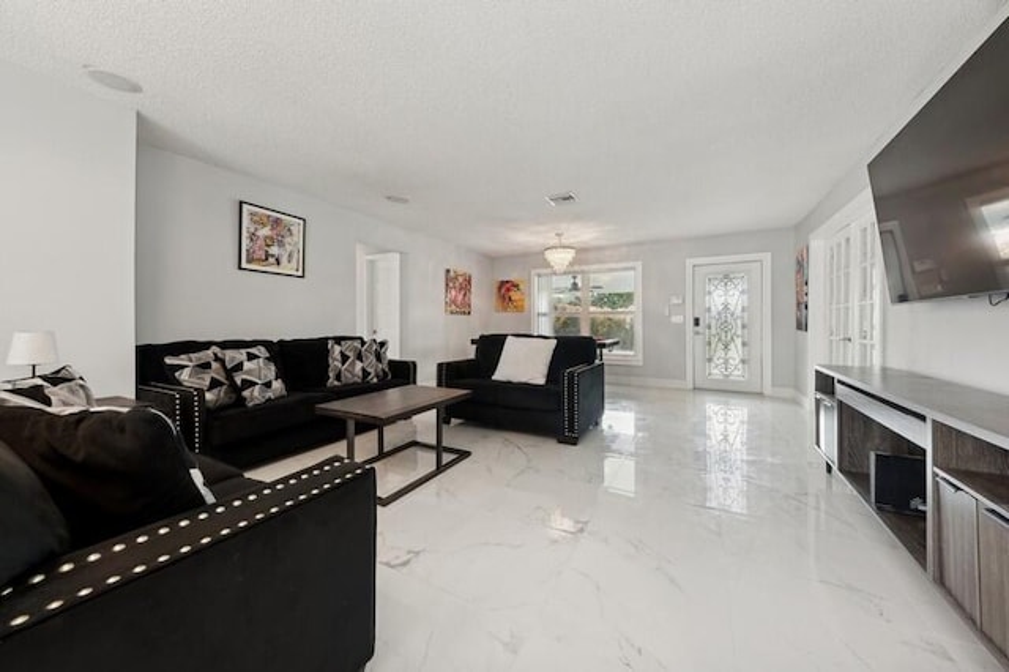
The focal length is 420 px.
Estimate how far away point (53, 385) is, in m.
1.533
